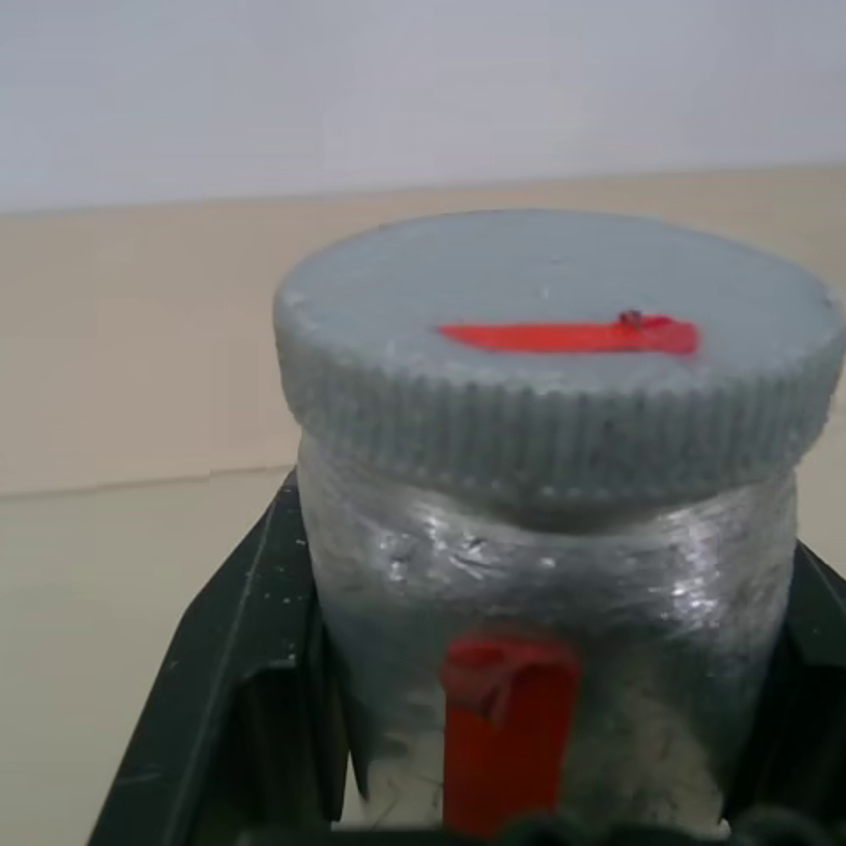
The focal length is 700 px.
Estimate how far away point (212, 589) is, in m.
0.07
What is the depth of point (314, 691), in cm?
6.1
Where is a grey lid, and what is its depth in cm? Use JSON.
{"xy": [527, 272], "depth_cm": 6.5}
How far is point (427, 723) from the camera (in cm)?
6.0
